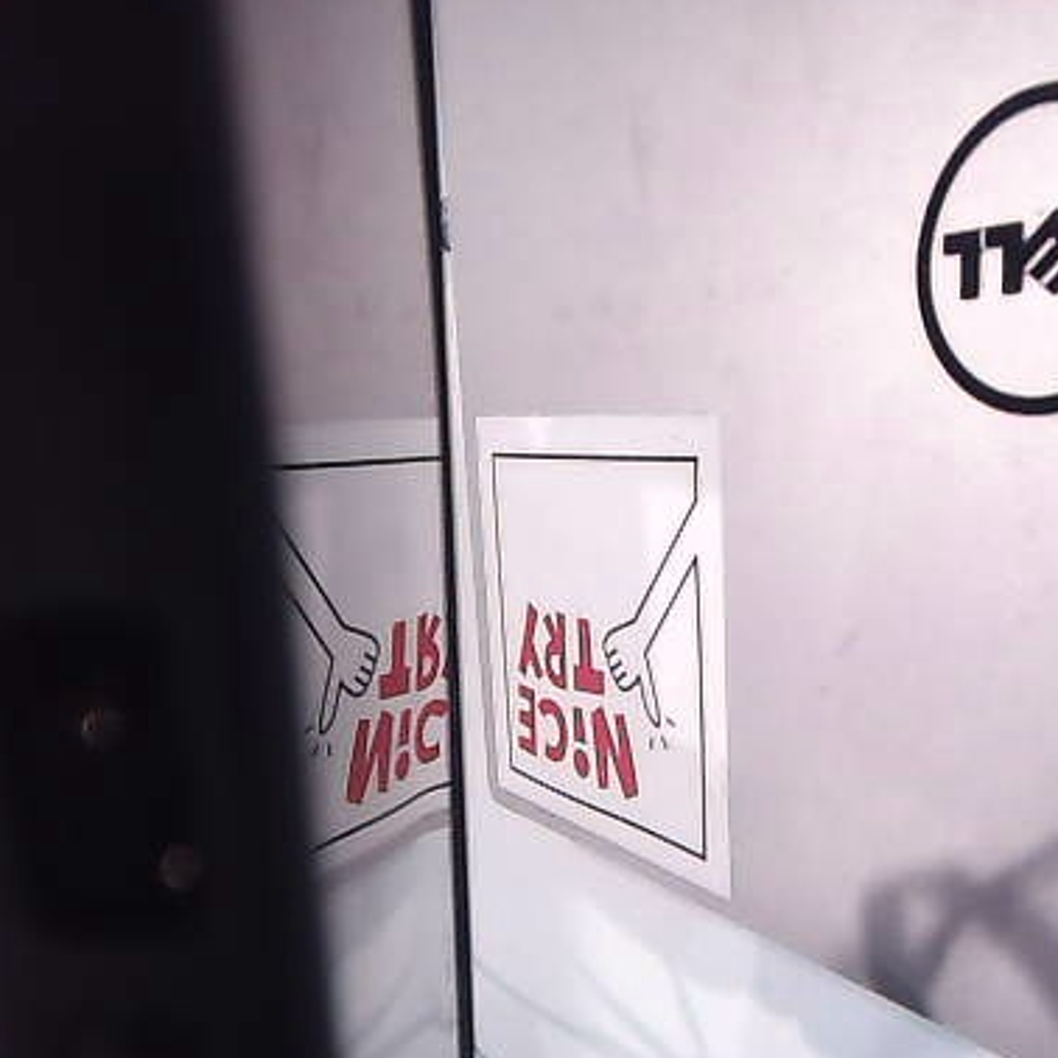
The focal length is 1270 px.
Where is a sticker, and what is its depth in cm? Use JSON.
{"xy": [603, 535], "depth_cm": 25.9}
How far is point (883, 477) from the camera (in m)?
0.191
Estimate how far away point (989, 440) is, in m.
0.173
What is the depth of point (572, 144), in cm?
24.7
